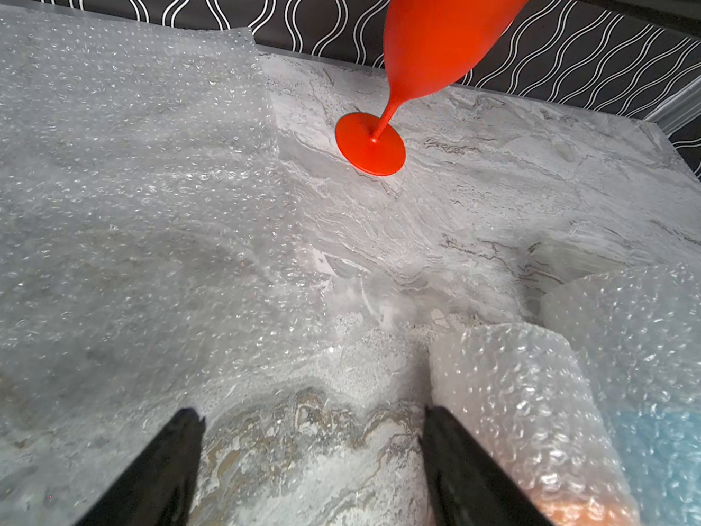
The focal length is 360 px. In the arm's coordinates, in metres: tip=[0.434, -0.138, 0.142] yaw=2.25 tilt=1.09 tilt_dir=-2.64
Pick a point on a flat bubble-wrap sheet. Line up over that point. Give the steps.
Flat bubble-wrap sheet: pixel (35, 177)
Where the gripper would land: (242, 461)
Error right in the picture ≈ -0.153 m
Error up in the picture ≈ 0.148 m
Picture right, in the arm's axes = (cos(yaw), sin(yaw)) = (cos(2.25), sin(2.25)) = (-0.628, 0.778)
Picture up, in the arm's axes = (-sin(yaw), cos(yaw)) = (-0.778, -0.628)
Move = error right * picture right + error up * picture up = -0.153 * (-0.628, 0.778) + 0.148 * (-0.778, -0.628) = (-0.019, -0.212) m
Goal = tip + move = (0.434, -0.138) + (-0.019, -0.212) = (0.415, -0.350) m
Length of the move = sqrt((-0.019)^2 + (-0.212)^2) = 0.213 m
Lined up before moving (within 0.02 m)? 0.213 >= 0.02, so no
